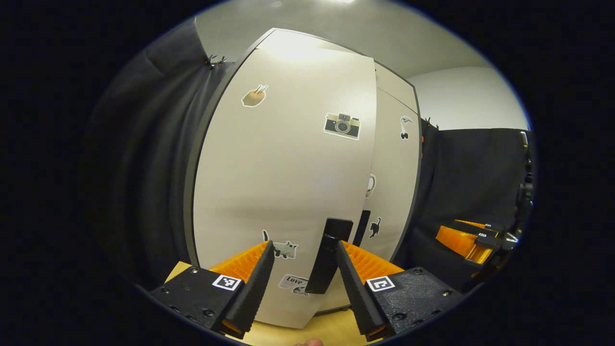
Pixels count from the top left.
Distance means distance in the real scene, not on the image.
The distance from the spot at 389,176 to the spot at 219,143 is 31.8cm.
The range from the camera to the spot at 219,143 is 19.4cm.
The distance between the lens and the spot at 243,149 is 19.9cm.
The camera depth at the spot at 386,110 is 29.3cm.
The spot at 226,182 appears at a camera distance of 19.5cm.
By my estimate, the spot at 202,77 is 55.2cm from the camera.
